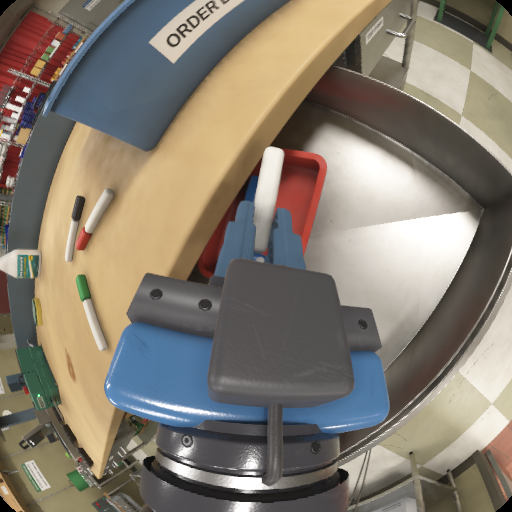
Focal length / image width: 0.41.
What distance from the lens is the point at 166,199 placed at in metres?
0.195

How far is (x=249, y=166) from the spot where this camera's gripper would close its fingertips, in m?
0.070

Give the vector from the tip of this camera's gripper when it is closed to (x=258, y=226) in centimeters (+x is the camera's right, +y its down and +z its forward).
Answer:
(-0.3, 0.5, -0.5)

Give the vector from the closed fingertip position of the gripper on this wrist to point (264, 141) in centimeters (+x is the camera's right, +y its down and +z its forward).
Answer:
(0.4, -8.3, 2.7)

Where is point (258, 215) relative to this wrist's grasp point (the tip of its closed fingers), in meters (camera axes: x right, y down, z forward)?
(-0.003, -0.003, -0.005)

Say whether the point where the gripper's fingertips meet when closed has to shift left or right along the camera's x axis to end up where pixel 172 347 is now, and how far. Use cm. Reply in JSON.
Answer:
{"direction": "left", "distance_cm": 2.9}

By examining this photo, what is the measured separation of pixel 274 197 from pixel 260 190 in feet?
0.038

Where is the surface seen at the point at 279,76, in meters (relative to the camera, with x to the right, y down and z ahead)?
(0.023, -0.173, 0.152)

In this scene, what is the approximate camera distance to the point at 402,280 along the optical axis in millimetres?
243

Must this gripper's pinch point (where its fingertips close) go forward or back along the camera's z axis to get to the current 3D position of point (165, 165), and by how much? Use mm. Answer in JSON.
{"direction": "forward", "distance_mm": 43}

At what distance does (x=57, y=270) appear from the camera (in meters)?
0.356

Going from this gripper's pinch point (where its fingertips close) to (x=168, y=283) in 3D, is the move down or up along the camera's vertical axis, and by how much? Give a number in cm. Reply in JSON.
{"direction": "down", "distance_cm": 3.7}

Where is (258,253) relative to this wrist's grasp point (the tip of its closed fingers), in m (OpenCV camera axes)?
(-0.003, 0.025, -0.002)

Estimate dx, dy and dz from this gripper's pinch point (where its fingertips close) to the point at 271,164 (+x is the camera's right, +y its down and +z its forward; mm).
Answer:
(7, -42, -7)

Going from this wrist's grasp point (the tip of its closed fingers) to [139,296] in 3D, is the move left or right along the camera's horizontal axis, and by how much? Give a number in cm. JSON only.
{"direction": "left", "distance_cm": 4.5}

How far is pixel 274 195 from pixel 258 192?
12 mm

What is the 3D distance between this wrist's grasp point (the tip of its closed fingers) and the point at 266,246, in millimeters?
20

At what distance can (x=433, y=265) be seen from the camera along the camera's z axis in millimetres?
224

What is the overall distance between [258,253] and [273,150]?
0.080 m

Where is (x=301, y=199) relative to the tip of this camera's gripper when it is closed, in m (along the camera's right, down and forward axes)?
(0.062, -0.056, 0.142)
